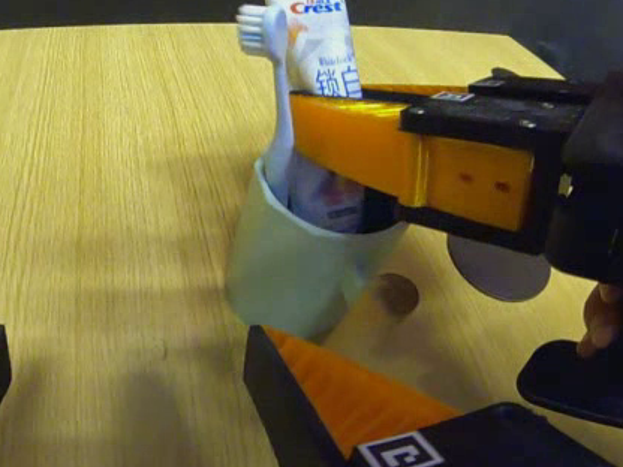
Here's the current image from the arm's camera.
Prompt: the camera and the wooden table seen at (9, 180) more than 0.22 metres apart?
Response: yes

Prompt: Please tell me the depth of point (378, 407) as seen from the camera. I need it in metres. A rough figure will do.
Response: Maybe 0.12 metres.

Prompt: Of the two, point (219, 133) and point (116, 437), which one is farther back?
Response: Point (219, 133) lies farther out.

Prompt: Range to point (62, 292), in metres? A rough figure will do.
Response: Approximately 0.27 metres.

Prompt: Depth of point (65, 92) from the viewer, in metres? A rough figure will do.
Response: Around 0.39 metres.

